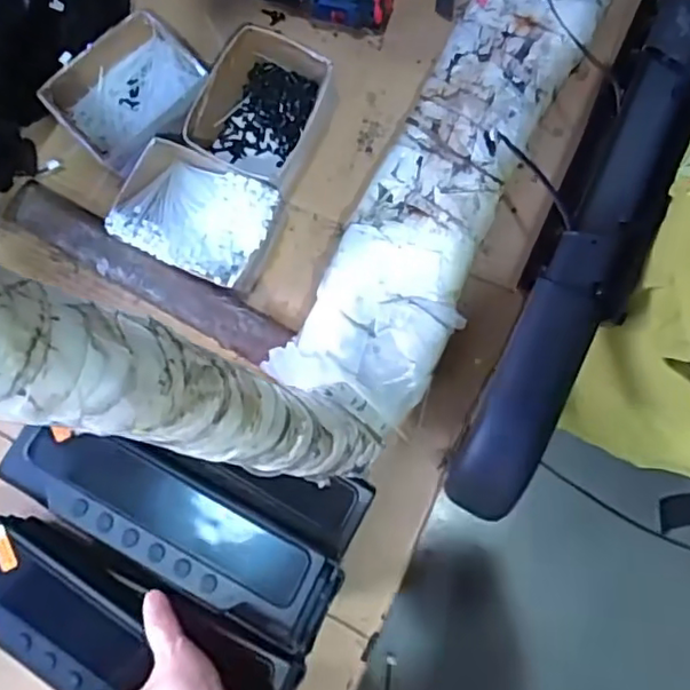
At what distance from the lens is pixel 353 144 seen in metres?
0.59

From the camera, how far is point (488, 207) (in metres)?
0.54

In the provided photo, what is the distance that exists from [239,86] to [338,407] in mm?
303

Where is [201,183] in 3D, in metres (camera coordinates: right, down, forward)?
(-0.120, -0.140, 0.549)

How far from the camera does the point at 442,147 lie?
21.57 inches

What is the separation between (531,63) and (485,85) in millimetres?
44

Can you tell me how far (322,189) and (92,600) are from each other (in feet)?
1.20

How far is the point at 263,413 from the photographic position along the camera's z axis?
14.75 inches

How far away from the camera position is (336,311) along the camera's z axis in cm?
54.0

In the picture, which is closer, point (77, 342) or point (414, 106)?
point (77, 342)

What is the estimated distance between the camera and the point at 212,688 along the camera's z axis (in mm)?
472

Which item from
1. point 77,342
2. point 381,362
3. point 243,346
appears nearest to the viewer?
point 77,342

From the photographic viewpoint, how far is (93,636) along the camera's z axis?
0.55 m

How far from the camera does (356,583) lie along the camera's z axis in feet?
1.98

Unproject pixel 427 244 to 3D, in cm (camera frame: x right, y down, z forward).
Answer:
(6.8, -8.7, 53.9)

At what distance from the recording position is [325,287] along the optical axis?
547mm

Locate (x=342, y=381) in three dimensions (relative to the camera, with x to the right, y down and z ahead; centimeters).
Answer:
(-0.1, 2.1, 52.7)

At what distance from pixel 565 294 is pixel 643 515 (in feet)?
3.46

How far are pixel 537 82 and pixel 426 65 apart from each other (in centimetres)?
11.3

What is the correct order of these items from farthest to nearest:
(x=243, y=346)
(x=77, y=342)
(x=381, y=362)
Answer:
1. (x=243, y=346)
2. (x=381, y=362)
3. (x=77, y=342)

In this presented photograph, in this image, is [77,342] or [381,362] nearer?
[77,342]

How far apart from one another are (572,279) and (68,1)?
479mm

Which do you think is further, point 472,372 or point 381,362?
point 472,372
